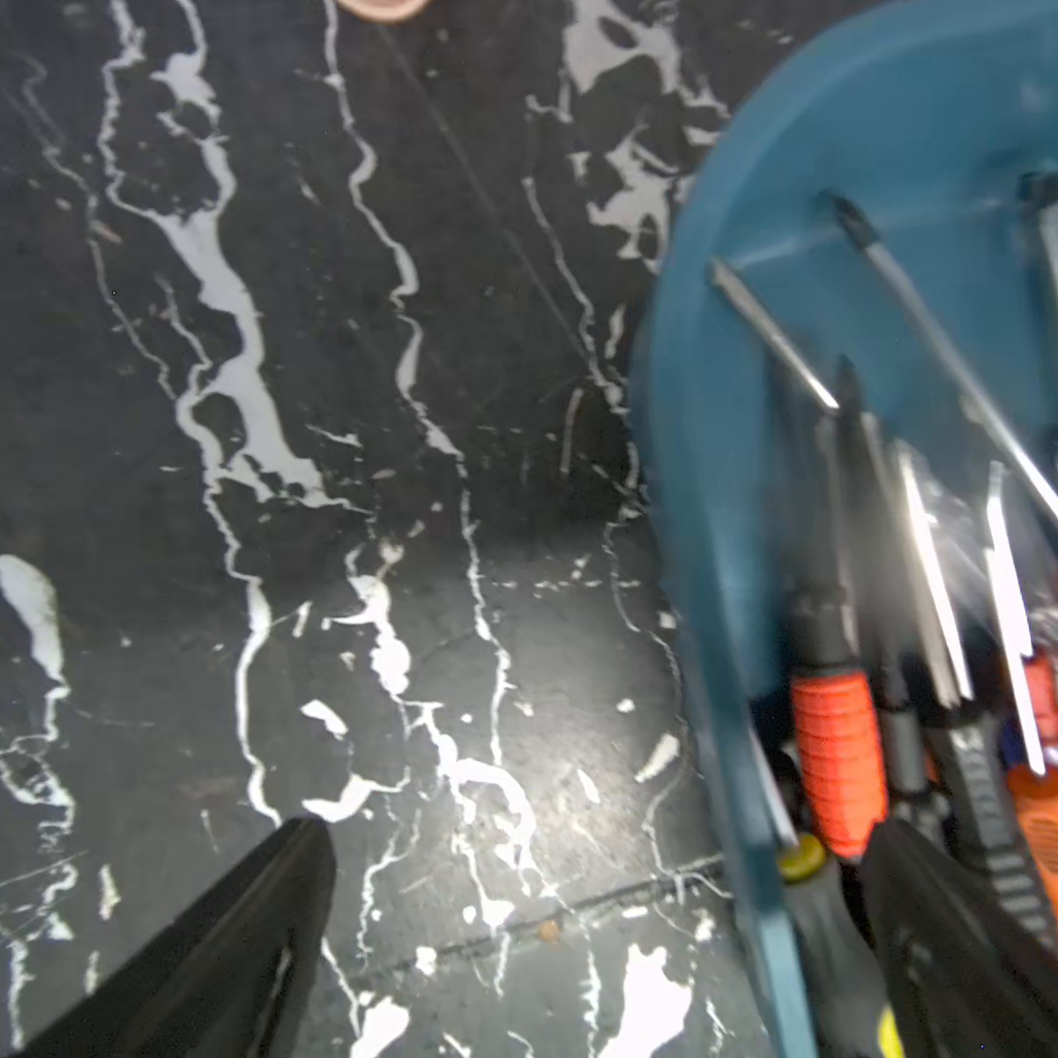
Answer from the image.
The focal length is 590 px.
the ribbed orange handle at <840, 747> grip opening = 0.02 m
